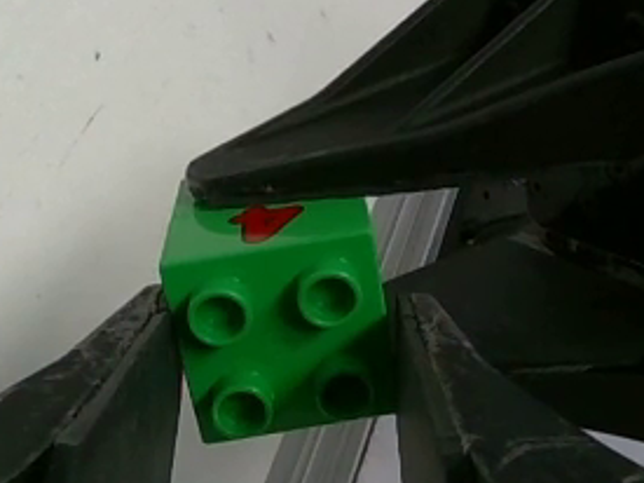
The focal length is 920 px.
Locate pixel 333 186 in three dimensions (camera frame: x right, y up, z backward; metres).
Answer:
(0.002, 0.009, -0.147)

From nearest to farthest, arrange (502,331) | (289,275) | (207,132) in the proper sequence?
(289,275)
(502,331)
(207,132)

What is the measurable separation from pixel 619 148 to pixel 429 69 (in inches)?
1.80

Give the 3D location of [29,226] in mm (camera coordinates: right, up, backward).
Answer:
(-107, 6, -338)

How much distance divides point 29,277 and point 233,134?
0.130 m

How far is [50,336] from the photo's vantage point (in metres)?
0.336

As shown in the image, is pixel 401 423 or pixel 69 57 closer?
pixel 401 423

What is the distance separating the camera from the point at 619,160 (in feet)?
0.449

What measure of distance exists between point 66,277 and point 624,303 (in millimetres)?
232

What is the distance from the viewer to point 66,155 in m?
0.356

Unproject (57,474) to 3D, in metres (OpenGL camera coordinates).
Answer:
(-0.023, -0.021, -0.082)

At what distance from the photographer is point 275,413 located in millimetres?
144

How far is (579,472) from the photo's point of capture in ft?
0.251

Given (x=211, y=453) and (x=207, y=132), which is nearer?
(x=211, y=453)

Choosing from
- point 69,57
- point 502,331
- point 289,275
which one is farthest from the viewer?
point 69,57

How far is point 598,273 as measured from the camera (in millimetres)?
180

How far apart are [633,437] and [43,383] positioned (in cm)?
10.1

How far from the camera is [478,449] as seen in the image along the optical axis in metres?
0.084

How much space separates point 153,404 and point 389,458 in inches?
14.02

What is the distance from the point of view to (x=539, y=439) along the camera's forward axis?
0.282 feet

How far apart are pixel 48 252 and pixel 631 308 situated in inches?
9.25

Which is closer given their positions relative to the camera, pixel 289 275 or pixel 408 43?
pixel 289 275

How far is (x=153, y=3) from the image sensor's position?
40.7cm
